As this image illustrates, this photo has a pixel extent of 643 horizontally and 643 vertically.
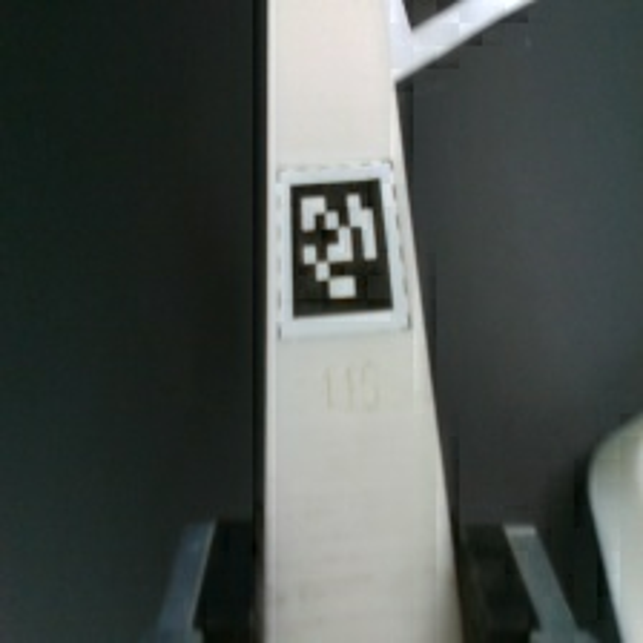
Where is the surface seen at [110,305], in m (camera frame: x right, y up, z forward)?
(-0.091, 0.003, 0.191)

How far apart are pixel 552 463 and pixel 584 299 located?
4.7 cm

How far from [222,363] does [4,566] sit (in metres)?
0.093

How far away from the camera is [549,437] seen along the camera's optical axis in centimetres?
20.0

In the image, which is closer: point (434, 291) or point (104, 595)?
point (104, 595)

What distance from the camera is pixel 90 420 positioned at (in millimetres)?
184

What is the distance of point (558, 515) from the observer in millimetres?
196

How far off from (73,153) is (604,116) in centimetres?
25.4

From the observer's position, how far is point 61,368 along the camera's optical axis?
18.6cm

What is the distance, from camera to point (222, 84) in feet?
0.706

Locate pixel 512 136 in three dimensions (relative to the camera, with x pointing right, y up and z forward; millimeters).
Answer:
(91, 49, 222)

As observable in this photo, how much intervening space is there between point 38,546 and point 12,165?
3.68 inches

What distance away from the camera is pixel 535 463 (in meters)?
0.198

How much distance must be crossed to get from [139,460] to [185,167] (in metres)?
0.075

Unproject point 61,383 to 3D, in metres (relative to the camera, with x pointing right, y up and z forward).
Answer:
(-0.108, -0.015, 0.185)

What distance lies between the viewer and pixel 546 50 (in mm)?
232

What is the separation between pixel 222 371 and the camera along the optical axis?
0.192 metres

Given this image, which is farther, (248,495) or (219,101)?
(219,101)

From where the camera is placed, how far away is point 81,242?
0.195 meters

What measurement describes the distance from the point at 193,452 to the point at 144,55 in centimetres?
10.8
